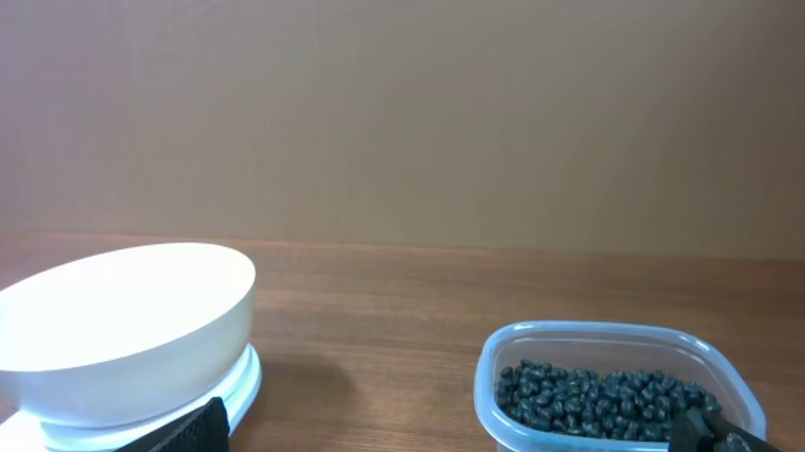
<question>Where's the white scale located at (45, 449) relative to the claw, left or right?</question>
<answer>Left.</answer>
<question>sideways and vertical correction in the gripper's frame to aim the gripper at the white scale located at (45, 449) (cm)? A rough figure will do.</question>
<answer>Left 26 centimetres / down 16 centimetres.</answer>
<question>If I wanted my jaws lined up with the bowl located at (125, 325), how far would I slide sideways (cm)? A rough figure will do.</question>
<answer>Left 27 centimetres.</answer>
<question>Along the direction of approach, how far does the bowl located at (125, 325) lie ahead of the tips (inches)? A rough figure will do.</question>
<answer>About 10 inches.</answer>
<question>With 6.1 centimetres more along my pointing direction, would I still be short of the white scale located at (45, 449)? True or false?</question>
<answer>True.</answer>
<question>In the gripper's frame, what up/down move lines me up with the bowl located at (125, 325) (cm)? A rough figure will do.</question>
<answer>Down 13 centimetres.</answer>
